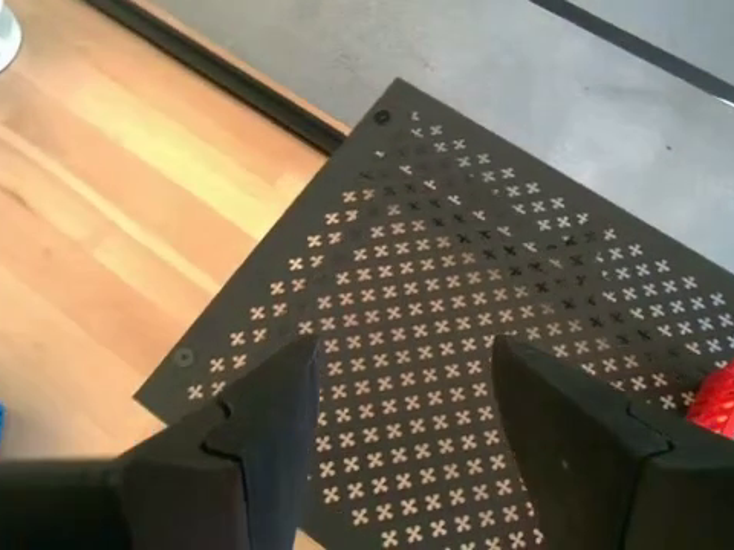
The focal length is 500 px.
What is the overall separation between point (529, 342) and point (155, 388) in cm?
18.5

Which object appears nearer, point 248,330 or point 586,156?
point 248,330

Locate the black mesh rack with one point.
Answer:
[407, 321]

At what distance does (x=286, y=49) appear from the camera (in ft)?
4.909

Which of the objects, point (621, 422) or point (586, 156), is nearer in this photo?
point (621, 422)

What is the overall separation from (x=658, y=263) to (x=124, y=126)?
1.462ft

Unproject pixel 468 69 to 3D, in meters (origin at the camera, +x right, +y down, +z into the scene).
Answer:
(0.310, -0.625, 1.497)

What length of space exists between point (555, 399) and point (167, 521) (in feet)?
0.196

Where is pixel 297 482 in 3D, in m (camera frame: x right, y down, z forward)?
(-0.012, 0.036, 0.085)

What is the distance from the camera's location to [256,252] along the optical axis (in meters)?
0.260

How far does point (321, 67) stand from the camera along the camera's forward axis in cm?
147.9

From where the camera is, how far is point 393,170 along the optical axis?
277 mm

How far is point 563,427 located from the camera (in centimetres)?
7.7

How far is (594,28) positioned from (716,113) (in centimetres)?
45.5

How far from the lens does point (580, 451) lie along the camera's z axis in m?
0.073

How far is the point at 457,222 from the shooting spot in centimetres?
26.9

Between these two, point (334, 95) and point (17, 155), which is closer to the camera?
point (17, 155)

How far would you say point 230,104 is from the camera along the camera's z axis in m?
0.465
